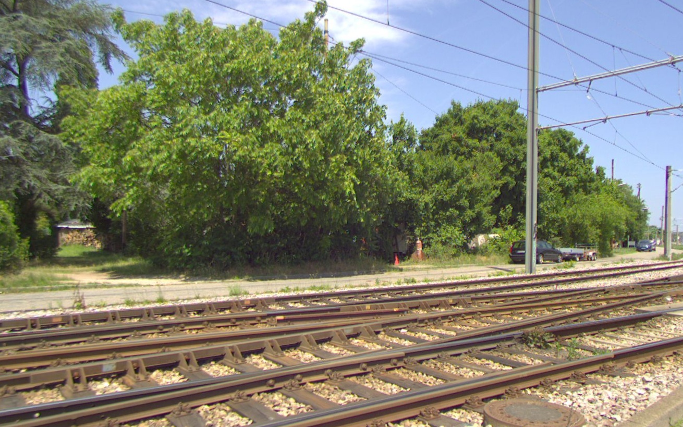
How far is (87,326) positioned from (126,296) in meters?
4.31

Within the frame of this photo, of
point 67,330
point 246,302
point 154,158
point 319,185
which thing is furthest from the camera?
point 319,185

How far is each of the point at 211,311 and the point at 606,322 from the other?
285 inches

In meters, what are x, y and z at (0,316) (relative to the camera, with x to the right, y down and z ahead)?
(-6.05, 1.76, 9.15)

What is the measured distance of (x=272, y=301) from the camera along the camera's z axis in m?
11.1

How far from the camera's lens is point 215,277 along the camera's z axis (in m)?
19.0

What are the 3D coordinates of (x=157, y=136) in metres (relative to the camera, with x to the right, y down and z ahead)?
(-6.30, -2.51, 17.89)

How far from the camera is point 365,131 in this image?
2077cm

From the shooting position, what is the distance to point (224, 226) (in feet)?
64.9

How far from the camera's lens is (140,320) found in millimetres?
9133

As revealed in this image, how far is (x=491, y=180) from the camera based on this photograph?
3839 centimetres

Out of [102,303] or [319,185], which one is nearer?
[102,303]

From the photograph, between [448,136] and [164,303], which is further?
[448,136]

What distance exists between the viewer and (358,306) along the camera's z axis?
10.2 metres

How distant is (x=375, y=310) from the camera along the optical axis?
31.9ft

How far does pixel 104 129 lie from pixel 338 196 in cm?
946

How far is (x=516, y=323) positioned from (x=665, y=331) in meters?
2.98

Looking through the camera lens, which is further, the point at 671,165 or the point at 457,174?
the point at 671,165

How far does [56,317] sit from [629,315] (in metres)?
10.0

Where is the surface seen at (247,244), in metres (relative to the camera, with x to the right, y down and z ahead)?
(-3.61, 1.16, 19.83)

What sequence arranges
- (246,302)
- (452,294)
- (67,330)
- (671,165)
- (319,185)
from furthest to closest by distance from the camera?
1. (671,165)
2. (319,185)
3. (452,294)
4. (246,302)
5. (67,330)

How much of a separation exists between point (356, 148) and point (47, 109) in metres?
21.0

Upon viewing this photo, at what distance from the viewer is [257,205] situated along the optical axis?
19.9 m
